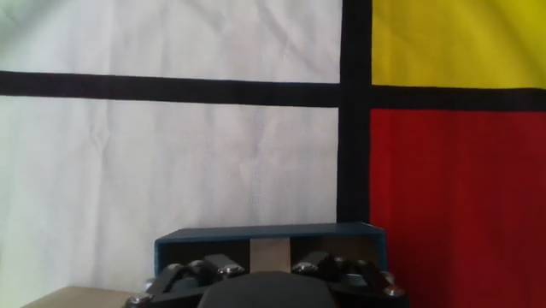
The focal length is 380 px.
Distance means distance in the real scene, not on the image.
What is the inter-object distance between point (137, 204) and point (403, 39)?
263 millimetres

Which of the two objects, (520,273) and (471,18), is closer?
(520,273)

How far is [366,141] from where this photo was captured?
32.3 centimetres

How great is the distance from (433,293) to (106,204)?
27.3cm

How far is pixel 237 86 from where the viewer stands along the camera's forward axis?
326 mm

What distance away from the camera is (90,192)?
1.034 feet

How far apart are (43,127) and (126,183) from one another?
83mm

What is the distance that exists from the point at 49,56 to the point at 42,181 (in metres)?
0.105

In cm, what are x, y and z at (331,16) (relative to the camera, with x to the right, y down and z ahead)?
(5.1, -11.8, 33.3)

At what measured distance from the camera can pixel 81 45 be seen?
1.071 feet

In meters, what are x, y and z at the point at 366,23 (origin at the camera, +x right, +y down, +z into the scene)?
(0.080, -0.112, 0.333)

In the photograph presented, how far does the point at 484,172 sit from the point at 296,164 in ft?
0.513

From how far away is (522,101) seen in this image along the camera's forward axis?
1.076ft

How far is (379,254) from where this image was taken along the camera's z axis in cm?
22.5

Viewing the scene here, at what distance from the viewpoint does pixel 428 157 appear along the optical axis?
32.2cm

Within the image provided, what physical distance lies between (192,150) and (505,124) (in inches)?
10.38

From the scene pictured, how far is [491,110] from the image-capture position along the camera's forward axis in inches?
12.88

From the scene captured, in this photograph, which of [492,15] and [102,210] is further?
[492,15]

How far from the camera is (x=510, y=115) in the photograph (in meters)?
0.327

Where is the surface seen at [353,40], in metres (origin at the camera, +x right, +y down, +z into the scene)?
(0.069, -0.097, 0.331)
